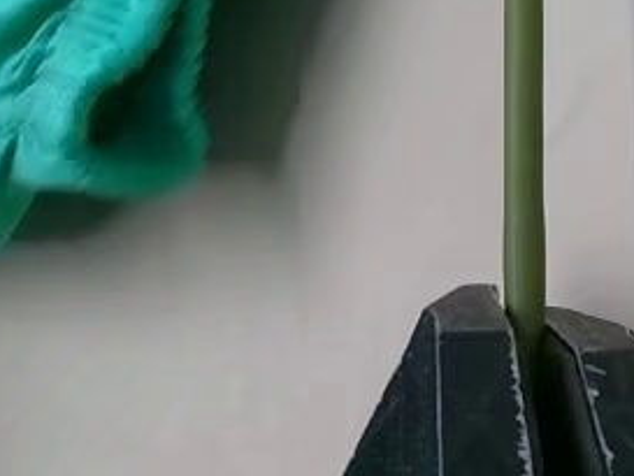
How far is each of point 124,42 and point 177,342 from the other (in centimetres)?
4.9

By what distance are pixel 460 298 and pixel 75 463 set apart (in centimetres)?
10.5

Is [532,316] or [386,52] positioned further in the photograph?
[386,52]

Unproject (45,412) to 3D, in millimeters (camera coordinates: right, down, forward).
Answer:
(-51, 33, 182)

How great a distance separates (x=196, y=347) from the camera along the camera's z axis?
15.1 centimetres

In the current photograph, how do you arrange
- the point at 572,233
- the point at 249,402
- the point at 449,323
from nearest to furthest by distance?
the point at 449,323
the point at 572,233
the point at 249,402

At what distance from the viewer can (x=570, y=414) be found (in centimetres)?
7.2

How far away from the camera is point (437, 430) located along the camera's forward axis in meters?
0.067

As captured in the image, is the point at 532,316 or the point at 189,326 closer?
the point at 532,316

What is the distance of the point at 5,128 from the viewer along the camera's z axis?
150mm

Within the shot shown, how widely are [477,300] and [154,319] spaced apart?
0.263 ft

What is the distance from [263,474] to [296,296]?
2.8 cm

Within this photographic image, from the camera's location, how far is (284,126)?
13.9 cm

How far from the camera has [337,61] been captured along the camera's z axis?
0.133m

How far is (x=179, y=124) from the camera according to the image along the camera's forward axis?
139 millimetres

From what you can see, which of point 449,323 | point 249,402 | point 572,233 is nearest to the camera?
point 449,323

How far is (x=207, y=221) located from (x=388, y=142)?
38 millimetres

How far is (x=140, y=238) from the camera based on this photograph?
163mm

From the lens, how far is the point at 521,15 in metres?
0.106

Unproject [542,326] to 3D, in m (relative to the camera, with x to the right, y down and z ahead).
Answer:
(0.024, 0.009, 0.096)

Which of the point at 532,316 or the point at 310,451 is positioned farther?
the point at 310,451

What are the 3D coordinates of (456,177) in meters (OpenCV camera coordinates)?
(0.018, -0.008, 0.117)
